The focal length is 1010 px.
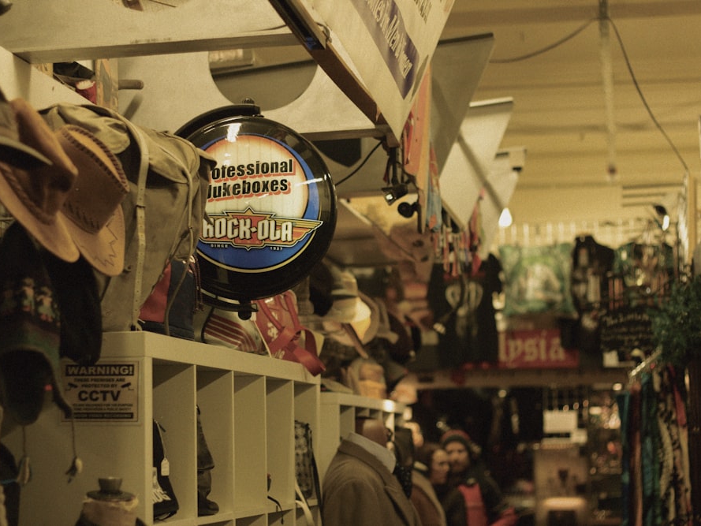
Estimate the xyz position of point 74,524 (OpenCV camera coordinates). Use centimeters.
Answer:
(-66, 63, 242)

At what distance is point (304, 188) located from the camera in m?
3.04

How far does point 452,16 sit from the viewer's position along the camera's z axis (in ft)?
26.8

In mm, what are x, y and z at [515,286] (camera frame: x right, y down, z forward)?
(2019, 290, 12405)

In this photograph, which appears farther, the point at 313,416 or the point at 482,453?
the point at 482,453

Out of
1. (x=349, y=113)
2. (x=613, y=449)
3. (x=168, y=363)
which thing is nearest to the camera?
(x=168, y=363)

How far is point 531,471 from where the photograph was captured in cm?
1313

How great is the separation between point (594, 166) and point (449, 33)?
494 cm

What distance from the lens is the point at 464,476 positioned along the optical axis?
8624mm

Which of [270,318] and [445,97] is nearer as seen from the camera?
[270,318]

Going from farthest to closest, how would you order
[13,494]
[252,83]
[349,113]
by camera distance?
1. [252,83]
2. [349,113]
3. [13,494]

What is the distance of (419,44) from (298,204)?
628 mm

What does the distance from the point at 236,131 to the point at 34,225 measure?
1.54 m

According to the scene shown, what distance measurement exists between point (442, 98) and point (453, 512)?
4406 mm

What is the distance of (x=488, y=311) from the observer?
12393 millimetres

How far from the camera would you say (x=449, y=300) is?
11.1 metres

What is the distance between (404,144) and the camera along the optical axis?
3665mm

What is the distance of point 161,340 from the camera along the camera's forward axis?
2.58 metres

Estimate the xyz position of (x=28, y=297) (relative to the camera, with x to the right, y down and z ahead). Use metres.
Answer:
(-0.52, 0.06, 1.61)

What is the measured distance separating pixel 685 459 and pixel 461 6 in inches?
150

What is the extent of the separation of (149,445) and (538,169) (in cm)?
1100

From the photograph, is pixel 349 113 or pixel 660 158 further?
pixel 660 158

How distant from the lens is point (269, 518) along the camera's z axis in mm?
3703
